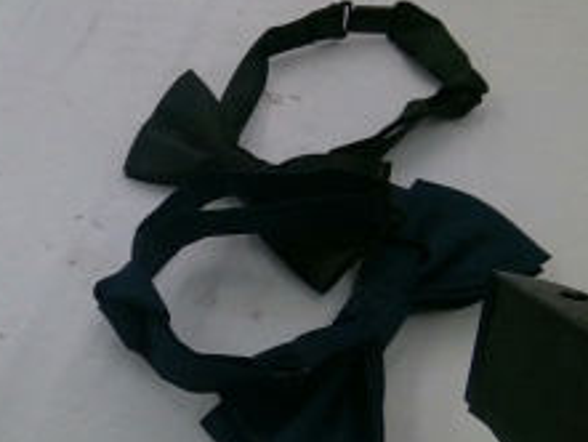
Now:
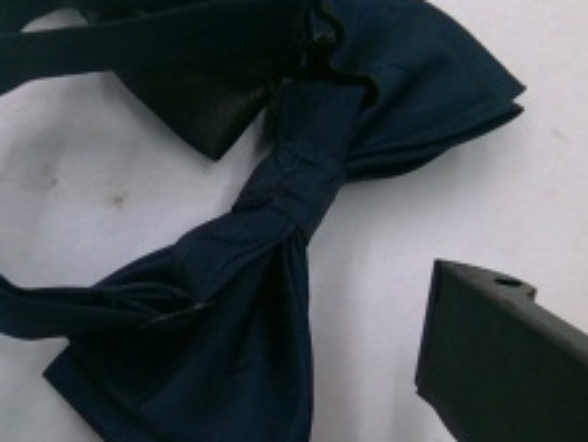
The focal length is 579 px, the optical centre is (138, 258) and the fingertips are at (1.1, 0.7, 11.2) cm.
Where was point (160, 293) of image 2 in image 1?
[281, 363]
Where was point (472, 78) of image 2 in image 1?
[507, 247]
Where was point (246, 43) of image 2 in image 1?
[344, 220]
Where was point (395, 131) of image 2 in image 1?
[449, 279]
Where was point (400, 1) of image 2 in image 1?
[454, 197]
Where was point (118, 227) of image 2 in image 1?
[256, 331]
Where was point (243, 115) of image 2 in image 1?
[343, 264]
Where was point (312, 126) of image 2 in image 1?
[387, 272]
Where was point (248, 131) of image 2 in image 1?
[347, 276]
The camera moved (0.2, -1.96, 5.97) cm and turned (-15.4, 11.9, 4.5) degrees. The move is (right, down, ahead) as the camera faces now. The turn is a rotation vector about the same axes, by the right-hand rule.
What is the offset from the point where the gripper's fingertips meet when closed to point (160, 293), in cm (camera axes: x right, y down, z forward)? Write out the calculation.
Match in image 1: (281, 363)
Lens distortion: small
Corrected for the turn = (281, 363) rotated by (15.4, -11.9, -4.5) degrees = (158, 199)
Shift in y = 199 - 293 = -94 px
Pixels from centre = 199 - 258 = -59 px
Depth = (focal length * move down - pixels from centre * move ahead) / shift = (579 * (-1.96) - (-59) * 5.97) / (-94) = (-1134.84 - (-352.23)) / (-94) = -782.61 / (-94) = 8.3 cm
Right of the camera = (x - centre x) * depth / focal length = (160 - 138) * 8.3 / 579 = 0.3 cm
Down from the camera = (y - centre y) * depth / focal length = (293 - 258) * 8.3 / 579 = 0.5 cm
From the fingertips = (right, down, depth) - fingertips = (0.3, 0.5, 8.3) - (1.1, 0.7, 11.2) = (-0.8, -0.2, -2.9) cm
Would closing now pinch that exact spot? maybe
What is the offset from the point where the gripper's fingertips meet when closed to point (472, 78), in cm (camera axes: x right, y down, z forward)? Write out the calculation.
Match in image 1: (507, 247)
Lens distortion: small
Corrected for the turn = (507, 247) rotated by (15.4, -11.9, -4.5) degrees = (360, 72)
Shift in x = 360 - 472 = -112 px
Pixels from centre = 360 - 138 = 222 px
Depth = (focal length * move right - pixels from centre * move ahead) / shift = (579 * 0.2 - 222 * 5.97) / (-112) = (115.8 - 1325.34) / (-112) = -1209.54 / (-112) = 10.8 cm
Right of the camera = (x - centre x) * depth / focal length = (472 - 138) * 10.8 / 579 = 6.2 cm
Down from the camera = (y - centre y) * depth / focal length = (78 - 258) * 10.8 / 579 = -3.4 cm
From the fingertips = (right, down, depth) - fingertips = (6.2, -3.4, 10.8) - (1.1, 0.7, 11.2) = (5.1, -4.1, -0.4) cm
Would closing now pinch that exact spot? no
